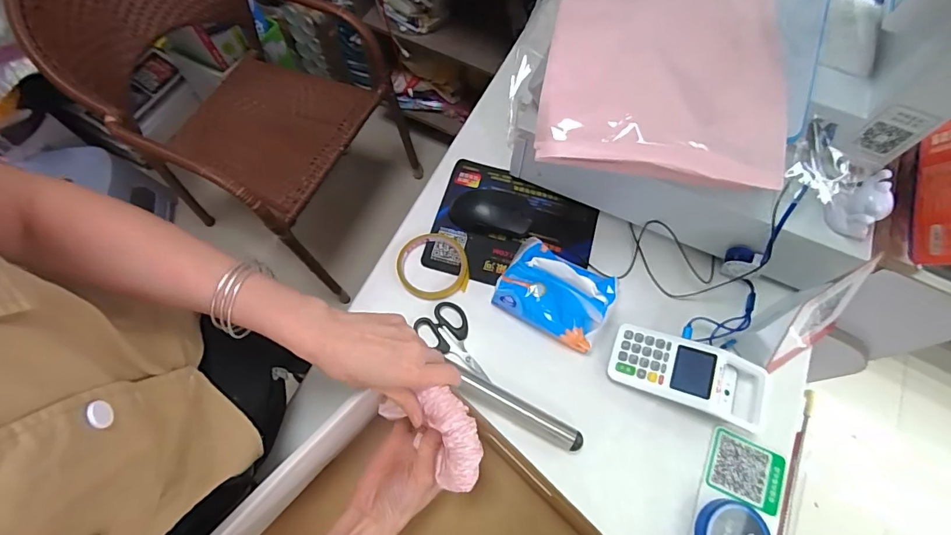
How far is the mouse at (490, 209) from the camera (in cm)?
61.6
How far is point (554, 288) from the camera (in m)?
0.505
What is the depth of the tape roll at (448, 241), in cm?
59.1
